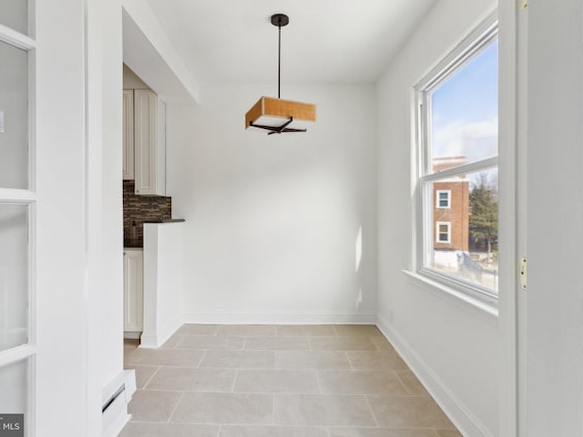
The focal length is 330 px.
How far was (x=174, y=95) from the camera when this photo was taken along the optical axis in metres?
3.46

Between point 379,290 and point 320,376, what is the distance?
150cm

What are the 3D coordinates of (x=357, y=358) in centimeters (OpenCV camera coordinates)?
(57, 123, 290)

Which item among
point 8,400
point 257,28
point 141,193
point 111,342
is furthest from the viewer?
point 141,193

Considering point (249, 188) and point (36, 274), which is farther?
point (249, 188)

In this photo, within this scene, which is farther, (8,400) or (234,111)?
(234,111)

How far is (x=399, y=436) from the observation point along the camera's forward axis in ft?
6.17

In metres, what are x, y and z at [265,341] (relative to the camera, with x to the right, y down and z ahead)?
(-0.26, 1.24, 3.29)

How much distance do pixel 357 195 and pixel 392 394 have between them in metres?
2.16

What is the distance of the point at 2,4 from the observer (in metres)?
0.94

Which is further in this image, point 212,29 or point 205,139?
point 205,139

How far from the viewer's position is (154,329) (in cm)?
309

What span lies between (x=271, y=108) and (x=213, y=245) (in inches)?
81.3

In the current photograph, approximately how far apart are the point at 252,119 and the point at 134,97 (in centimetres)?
184

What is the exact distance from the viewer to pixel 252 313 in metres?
3.81

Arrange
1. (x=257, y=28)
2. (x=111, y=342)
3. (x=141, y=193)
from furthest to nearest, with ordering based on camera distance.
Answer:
1. (x=141, y=193)
2. (x=257, y=28)
3. (x=111, y=342)

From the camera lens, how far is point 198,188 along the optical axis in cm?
380

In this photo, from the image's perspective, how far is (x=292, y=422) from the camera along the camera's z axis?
1.99 m

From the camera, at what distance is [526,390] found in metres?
0.94

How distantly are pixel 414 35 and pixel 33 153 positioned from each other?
113 inches

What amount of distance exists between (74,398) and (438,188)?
8.25 ft

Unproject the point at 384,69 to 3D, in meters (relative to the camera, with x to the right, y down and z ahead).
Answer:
(0.98, -1.58, 3.49)

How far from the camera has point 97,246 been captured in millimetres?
1551
